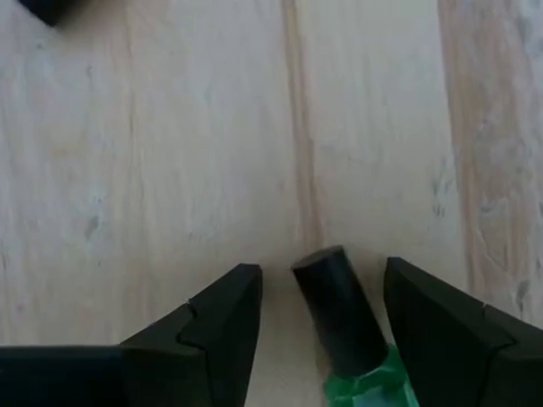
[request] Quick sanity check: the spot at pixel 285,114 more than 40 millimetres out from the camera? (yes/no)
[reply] yes
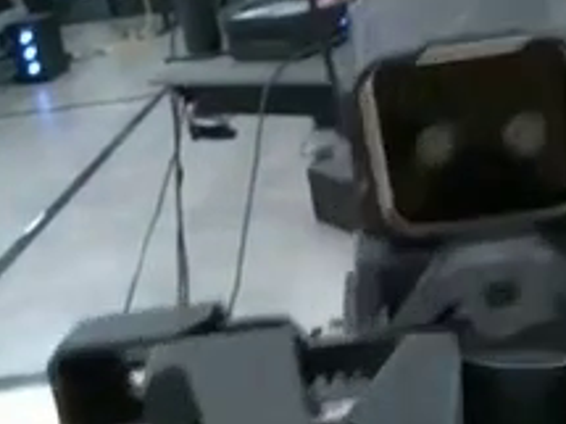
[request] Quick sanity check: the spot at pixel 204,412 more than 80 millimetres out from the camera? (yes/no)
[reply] yes
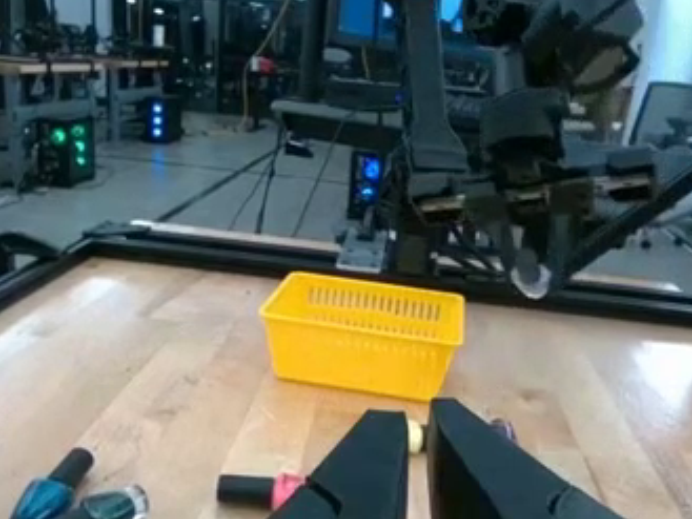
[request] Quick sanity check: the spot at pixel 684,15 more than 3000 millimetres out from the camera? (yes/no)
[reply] yes
